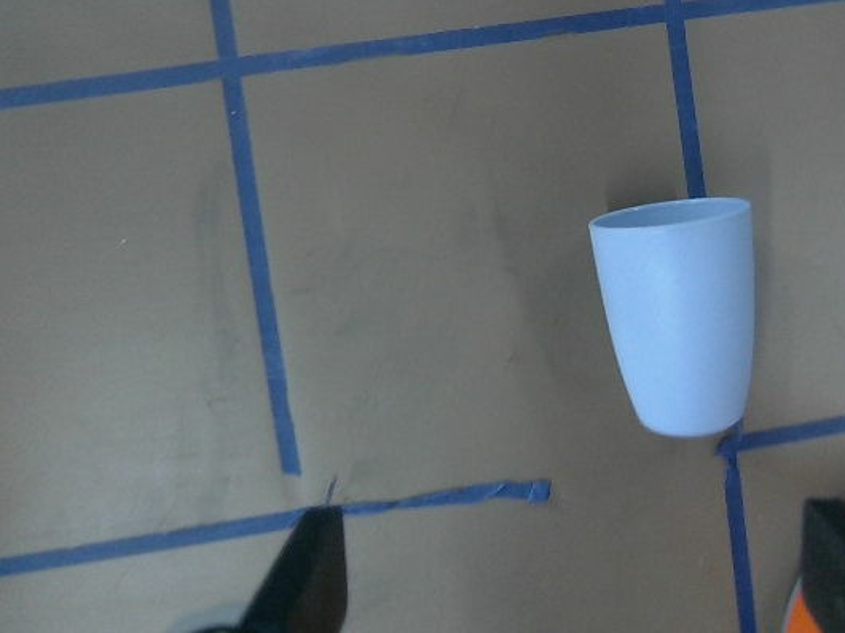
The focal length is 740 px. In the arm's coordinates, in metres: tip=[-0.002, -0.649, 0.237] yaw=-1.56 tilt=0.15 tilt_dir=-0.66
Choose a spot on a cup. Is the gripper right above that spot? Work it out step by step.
Cup: at (675, 262)
Going straight down, the gripper lands at: (498, 367)
Gap right in the image ≈ 0.075 m
Gap up in the image ≈ 0.055 m
Image right, in the arm's axes = (cos(yaw), sin(yaw)) = (cos(-1.56), sin(-1.56)) = (0.011, -1.000)
Image up, in the arm's axes = (-sin(yaw), cos(yaw)) = (1.000, 0.011)
Move = gap right × image right + gap up × image up = 0.075 × (0.011, -1.000) + 0.055 × (1.000, 0.011) = (0.056, -0.074) m
Goal = tip + move = (-0.002, -0.649) + (0.056, -0.074) = (0.054, -0.723) m
Length of the move = √(0.056² + (-0.074)²) = 0.093 m
Lined up (within 0.02 m)? 0.093 ≥ 0.02, so no
